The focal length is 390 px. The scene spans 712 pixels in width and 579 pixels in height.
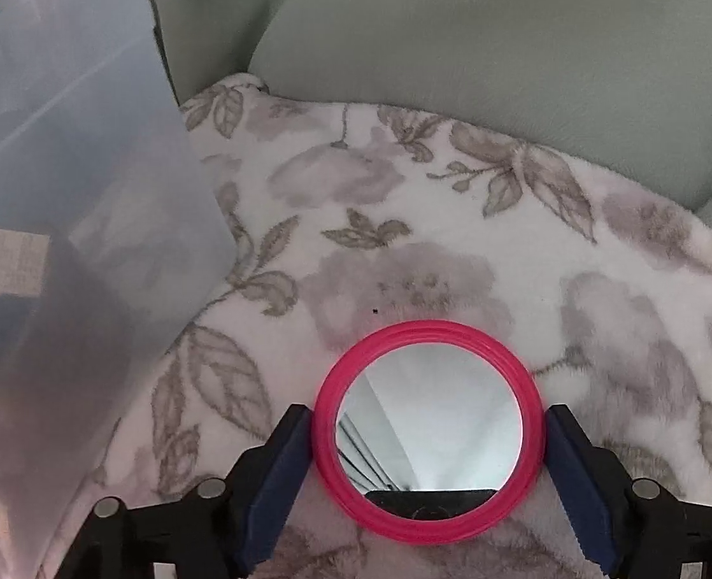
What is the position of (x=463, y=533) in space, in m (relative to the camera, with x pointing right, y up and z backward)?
(0.027, -0.068, -0.091)

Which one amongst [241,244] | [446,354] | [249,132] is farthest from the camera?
[249,132]

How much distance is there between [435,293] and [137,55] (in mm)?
127

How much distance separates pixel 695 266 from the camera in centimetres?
11.8

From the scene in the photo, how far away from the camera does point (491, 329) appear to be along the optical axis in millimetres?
127

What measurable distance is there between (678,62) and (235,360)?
19.6 centimetres

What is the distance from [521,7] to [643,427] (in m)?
0.155

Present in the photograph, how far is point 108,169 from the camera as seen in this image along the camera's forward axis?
9.4cm

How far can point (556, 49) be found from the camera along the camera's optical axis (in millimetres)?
114

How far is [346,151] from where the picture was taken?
0.640ft

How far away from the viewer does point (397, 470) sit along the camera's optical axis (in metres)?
0.106

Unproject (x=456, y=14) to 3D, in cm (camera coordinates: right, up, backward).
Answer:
(3.5, 11.2, -12.6)

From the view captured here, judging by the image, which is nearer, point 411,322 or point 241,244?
point 411,322

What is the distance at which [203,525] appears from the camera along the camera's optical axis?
65 millimetres

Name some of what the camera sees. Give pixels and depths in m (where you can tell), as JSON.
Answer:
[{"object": "flowery blanket", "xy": [640, 265], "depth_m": 0.128}, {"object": "clear bin", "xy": [35, 144]}, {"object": "pink mirror", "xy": [428, 434]}]

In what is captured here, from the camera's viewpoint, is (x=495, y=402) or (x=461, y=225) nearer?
(x=495, y=402)

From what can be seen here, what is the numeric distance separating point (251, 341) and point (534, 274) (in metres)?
0.109

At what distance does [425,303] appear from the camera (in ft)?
0.452
